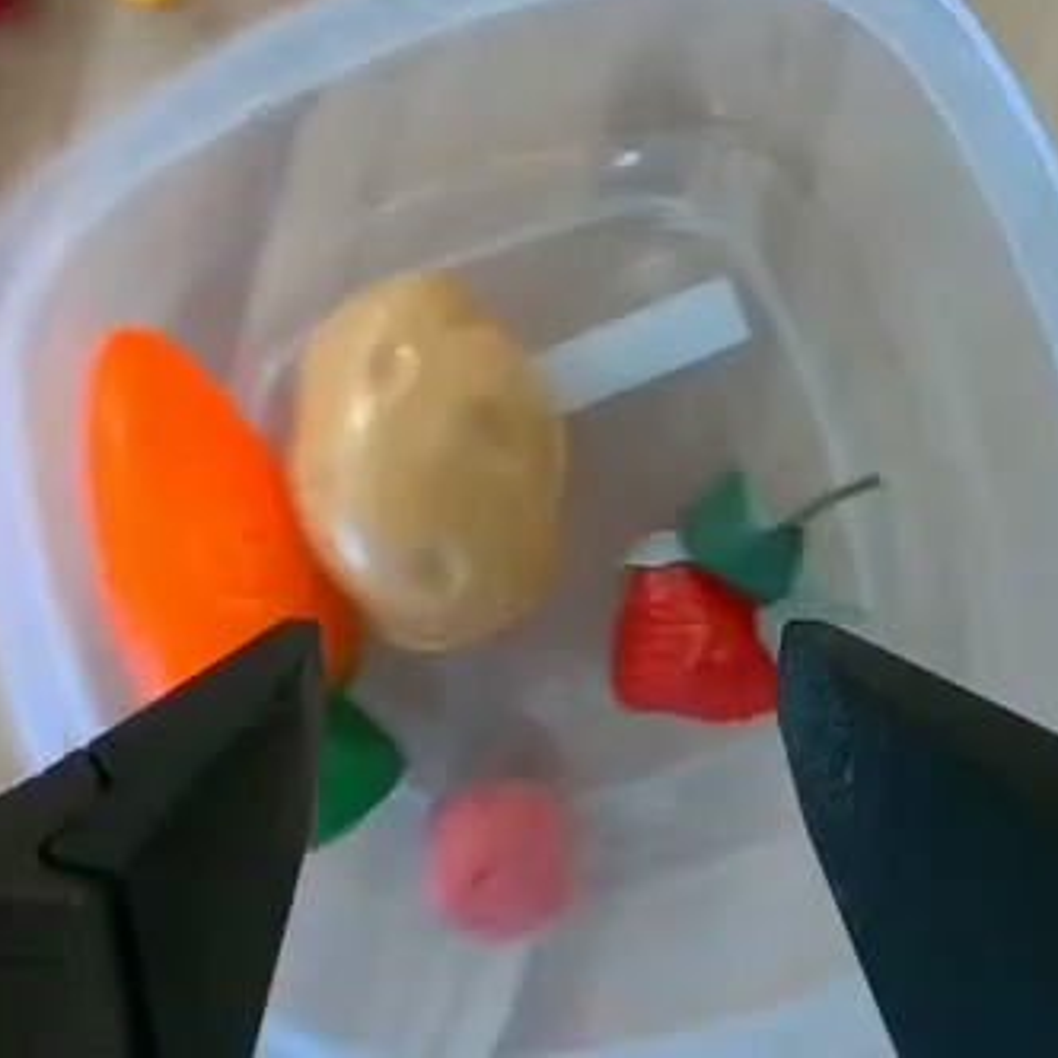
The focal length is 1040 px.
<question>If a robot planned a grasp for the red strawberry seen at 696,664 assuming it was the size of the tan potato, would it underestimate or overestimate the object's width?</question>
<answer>Overestimate</answer>
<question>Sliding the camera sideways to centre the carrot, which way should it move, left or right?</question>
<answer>Left</answer>
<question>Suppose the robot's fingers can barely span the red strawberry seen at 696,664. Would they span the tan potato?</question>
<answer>No</answer>
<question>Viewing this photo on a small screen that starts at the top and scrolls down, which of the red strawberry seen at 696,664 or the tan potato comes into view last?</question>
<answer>The red strawberry</answer>
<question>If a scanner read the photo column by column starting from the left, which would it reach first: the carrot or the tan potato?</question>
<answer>The carrot</answer>
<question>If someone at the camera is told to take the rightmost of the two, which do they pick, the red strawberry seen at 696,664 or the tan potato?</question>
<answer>The red strawberry</answer>
